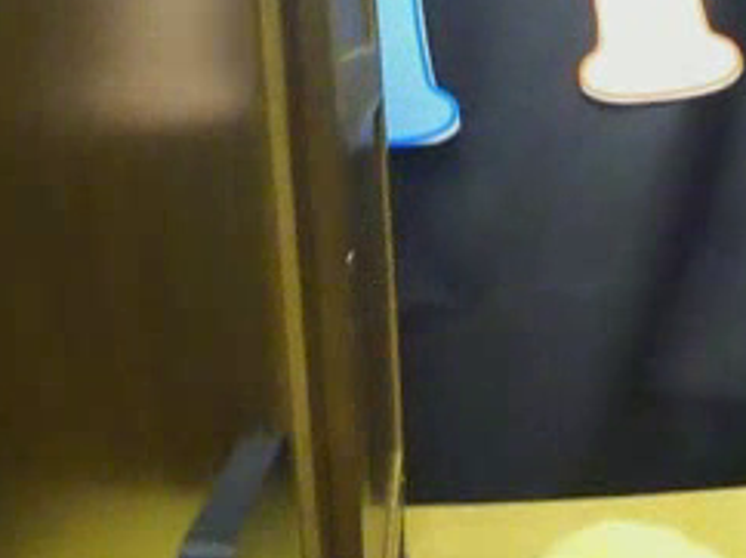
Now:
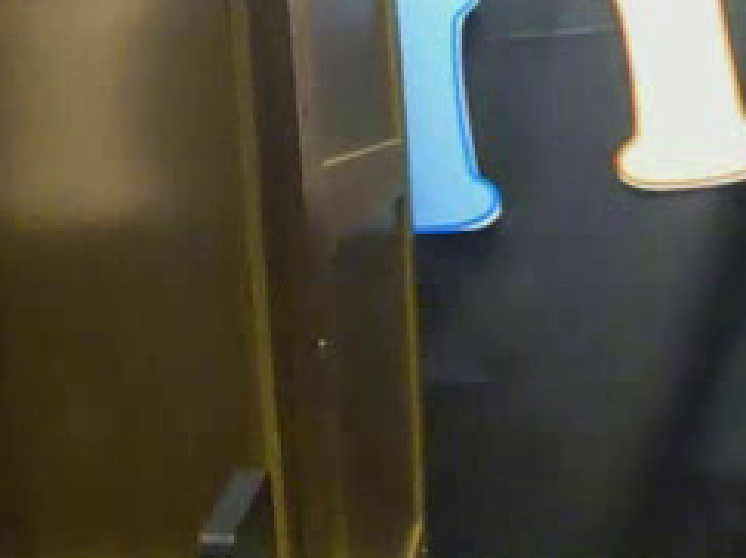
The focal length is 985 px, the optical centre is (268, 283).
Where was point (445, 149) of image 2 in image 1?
[406, 60]
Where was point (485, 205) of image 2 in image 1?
[445, 117]
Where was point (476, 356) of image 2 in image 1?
[437, 272]
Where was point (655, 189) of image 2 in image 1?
[618, 102]
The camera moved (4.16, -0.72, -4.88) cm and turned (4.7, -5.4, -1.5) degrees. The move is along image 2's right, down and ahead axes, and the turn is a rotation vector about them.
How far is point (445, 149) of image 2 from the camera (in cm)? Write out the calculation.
Match in image 1: (406, 60)
Lens distortion: too large to triangulate
Depth by eye: about 94.0 cm
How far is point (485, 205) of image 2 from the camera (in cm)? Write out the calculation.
Match in image 1: (445, 117)
Lens distortion: too large to triangulate
Depth by eye: about 94.5 cm
